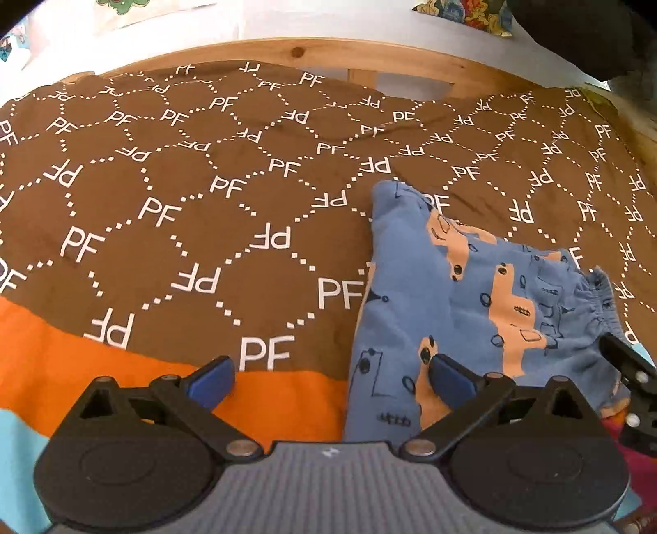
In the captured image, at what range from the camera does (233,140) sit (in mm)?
319

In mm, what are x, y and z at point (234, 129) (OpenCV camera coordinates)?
(-123, -192, 334)

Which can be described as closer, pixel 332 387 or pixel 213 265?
pixel 332 387

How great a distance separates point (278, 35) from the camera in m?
0.410

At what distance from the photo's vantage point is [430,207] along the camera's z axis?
237mm

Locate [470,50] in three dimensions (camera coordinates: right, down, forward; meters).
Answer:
(0.285, -0.482, 0.448)

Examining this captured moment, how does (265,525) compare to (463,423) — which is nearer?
(265,525)

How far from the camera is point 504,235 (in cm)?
27.2

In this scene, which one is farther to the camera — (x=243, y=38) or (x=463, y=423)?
(x=243, y=38)

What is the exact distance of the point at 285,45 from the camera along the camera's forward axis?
38.0 cm

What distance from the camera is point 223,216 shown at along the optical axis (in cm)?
25.2

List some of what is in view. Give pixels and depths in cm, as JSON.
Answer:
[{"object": "bed", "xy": [185, 197], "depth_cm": 24.4}]

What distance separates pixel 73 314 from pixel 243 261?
13.8 centimetres

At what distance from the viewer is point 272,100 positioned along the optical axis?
362mm

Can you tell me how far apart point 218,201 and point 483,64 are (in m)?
0.546

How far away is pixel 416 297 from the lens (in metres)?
0.180

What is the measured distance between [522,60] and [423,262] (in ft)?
2.190

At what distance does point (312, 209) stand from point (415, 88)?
369mm
